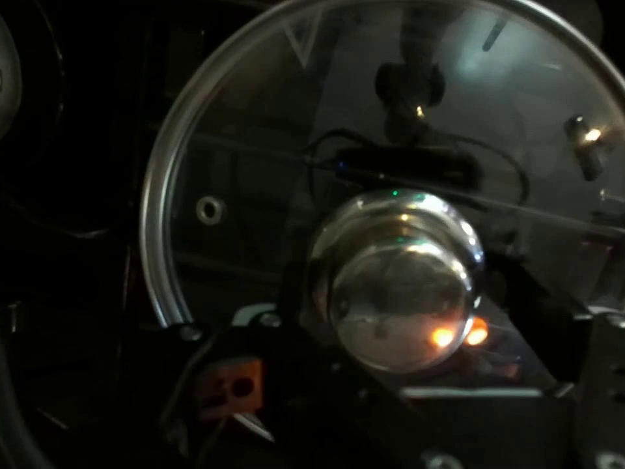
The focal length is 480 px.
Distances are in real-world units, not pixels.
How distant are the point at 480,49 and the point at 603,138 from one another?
0.182ft

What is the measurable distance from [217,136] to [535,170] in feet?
0.394

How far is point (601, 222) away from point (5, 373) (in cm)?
23.3

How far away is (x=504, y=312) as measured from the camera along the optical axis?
17.2cm

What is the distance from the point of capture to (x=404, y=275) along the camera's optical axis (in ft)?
0.485

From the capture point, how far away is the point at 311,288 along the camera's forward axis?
0.165 metres

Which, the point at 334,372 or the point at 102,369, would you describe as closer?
the point at 334,372

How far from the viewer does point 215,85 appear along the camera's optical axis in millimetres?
173

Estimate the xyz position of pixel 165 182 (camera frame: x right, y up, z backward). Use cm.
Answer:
(-5.7, 2.0, -18.5)

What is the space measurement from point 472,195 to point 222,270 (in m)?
0.105

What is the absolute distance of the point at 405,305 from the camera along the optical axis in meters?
0.150

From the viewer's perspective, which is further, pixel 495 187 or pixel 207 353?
pixel 495 187

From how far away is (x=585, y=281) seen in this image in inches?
7.52

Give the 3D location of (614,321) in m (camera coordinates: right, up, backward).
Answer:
(0.076, -0.022, -0.118)

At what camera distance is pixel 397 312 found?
0.151 meters

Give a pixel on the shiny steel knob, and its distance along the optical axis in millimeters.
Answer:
(402, 303), 150 millimeters

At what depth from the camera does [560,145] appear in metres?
0.173
